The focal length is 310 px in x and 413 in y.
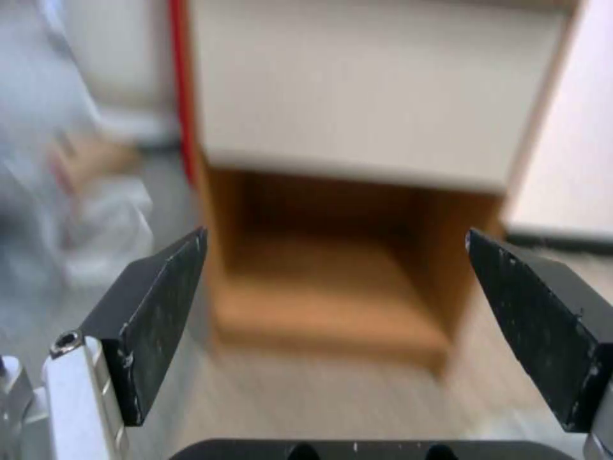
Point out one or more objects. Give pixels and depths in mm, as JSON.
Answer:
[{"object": "nightstand", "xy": [358, 192], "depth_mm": 709}]

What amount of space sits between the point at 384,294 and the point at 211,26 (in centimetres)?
42.4

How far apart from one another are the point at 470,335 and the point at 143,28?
0.966 m

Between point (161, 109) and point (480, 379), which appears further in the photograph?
point (161, 109)

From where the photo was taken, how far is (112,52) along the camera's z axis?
32.77 inches

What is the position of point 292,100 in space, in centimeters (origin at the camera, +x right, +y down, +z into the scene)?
(-1.6, -10.3, 33.0)

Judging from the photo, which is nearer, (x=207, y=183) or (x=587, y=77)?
(x=207, y=183)

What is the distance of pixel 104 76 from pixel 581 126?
1178 millimetres

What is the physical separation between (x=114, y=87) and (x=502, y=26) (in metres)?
0.943

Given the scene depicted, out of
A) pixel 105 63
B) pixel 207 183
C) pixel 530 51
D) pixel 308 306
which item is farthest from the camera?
pixel 105 63

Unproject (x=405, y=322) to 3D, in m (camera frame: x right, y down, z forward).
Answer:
(0.165, 0.115, 0.523)

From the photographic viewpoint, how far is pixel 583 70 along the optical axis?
622 millimetres

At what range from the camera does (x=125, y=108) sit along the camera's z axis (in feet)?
2.963

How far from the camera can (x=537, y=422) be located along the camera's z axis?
497 mm

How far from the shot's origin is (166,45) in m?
0.869

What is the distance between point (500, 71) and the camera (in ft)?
1.016

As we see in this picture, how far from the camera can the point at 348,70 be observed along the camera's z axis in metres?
0.315

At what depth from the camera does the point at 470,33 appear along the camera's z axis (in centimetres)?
29.6
